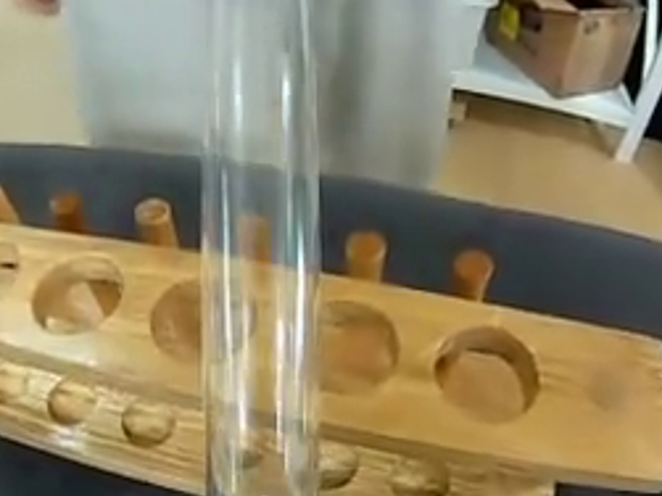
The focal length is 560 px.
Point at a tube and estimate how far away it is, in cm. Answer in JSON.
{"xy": [265, 143], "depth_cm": 9.7}
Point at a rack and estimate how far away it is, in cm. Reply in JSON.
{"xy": [491, 77], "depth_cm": 127.6}
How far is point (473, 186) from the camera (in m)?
1.301
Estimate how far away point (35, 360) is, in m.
0.115
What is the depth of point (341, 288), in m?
0.116
